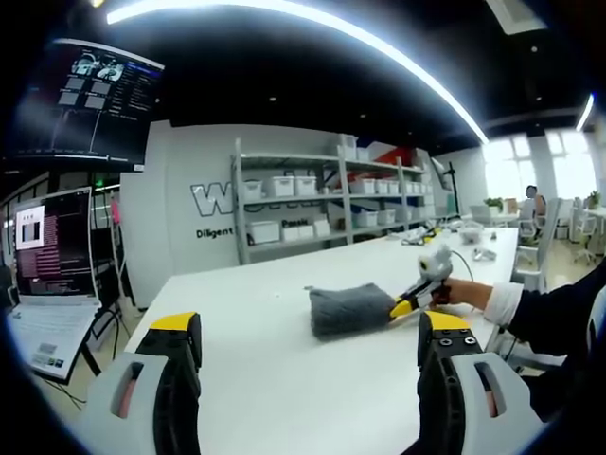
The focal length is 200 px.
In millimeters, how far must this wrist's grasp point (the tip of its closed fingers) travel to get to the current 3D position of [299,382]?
237

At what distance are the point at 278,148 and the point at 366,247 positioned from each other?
2.37 m

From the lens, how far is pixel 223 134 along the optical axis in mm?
2613

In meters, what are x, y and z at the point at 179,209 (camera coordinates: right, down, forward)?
(-1.715, -0.233, 2.321)

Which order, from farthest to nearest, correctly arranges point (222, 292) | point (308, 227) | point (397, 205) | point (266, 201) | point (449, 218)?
point (397, 205), point (308, 227), point (266, 201), point (449, 218), point (222, 292)

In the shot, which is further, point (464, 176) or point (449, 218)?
point (464, 176)

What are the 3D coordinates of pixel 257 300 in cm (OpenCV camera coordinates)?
(-16.5, 24.5, 62.6)

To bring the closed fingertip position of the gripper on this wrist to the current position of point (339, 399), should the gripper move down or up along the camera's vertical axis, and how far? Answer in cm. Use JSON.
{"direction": "down", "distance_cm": 19.6}

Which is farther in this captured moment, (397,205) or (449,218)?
(397,205)

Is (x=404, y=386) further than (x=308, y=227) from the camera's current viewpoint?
No

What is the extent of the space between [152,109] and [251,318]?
0.65 m

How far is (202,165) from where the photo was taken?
247.4 cm

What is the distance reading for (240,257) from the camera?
269.5 centimetres

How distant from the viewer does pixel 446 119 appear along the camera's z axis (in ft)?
10.13

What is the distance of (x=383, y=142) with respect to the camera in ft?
14.07

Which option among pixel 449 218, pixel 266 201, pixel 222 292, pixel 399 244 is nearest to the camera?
pixel 222 292

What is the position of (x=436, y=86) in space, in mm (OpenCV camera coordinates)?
(1697, -1827, 1717)

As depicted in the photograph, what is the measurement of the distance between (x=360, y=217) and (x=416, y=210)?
1673 mm

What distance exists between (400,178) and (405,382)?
12.264ft

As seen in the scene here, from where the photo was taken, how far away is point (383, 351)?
30.3cm

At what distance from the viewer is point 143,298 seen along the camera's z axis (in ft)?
6.08

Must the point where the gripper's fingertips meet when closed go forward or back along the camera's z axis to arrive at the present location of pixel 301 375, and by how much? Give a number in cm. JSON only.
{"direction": "forward", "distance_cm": 14.6}

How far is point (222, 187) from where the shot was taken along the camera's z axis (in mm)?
2630

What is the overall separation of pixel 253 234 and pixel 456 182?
5779 millimetres

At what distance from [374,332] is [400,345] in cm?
7.6

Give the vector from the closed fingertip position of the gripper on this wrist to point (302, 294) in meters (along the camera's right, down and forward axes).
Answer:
(-0.011, 0.175, 0.529)

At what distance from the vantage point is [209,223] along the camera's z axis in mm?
2547
